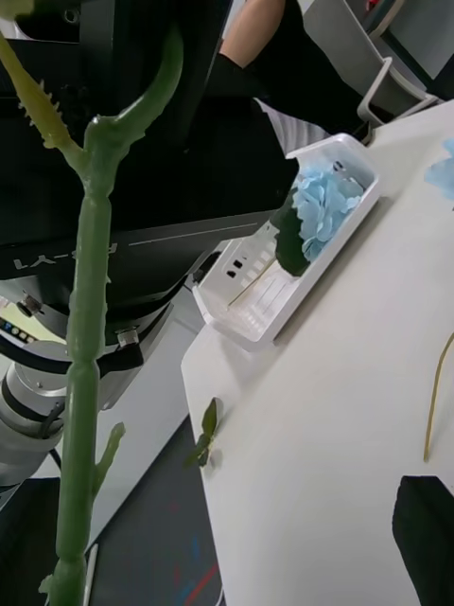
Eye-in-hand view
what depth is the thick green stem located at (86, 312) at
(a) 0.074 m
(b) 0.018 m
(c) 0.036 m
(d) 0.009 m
a
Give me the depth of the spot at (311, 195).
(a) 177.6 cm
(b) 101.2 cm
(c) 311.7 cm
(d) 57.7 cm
d
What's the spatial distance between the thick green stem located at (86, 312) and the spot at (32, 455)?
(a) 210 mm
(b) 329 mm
b
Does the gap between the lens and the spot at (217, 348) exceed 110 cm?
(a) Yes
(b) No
b
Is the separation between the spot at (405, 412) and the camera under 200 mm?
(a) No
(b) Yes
a
